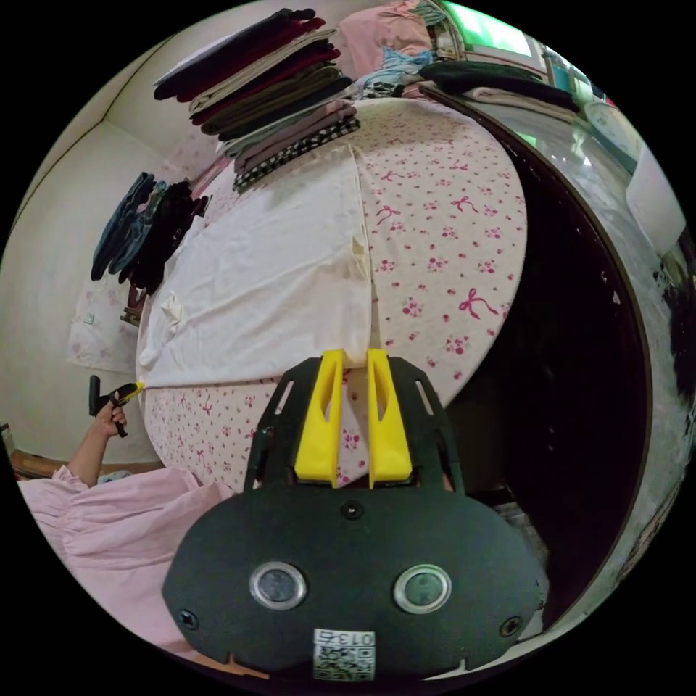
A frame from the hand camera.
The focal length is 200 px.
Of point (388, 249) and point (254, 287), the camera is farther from point (254, 287).
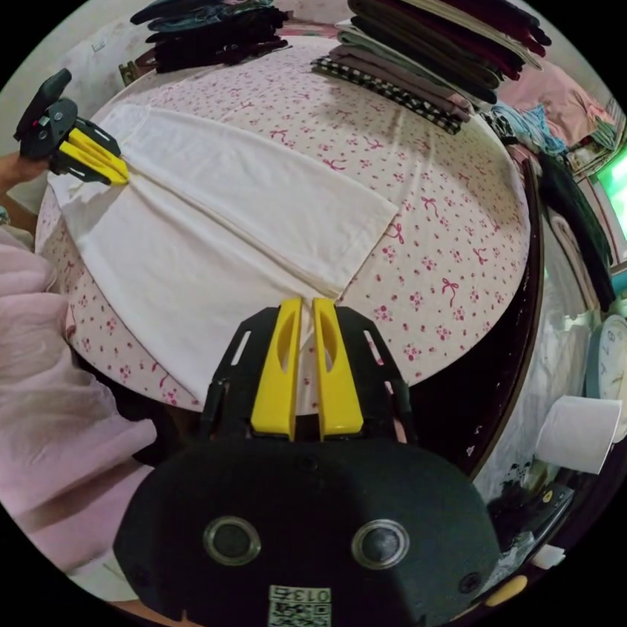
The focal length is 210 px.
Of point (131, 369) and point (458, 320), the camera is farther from point (458, 320).
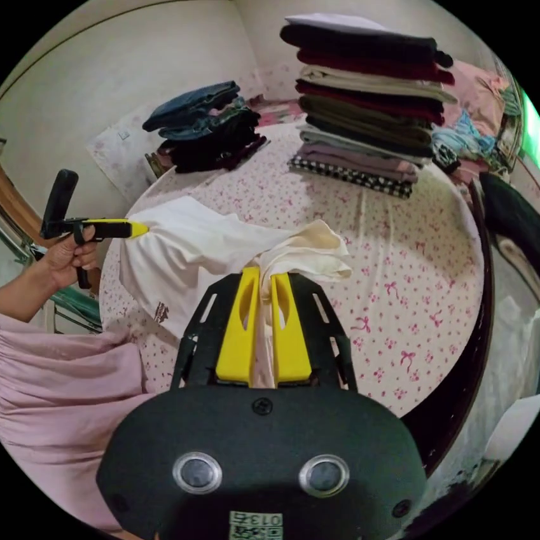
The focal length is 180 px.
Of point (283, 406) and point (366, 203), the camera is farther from point (366, 203).
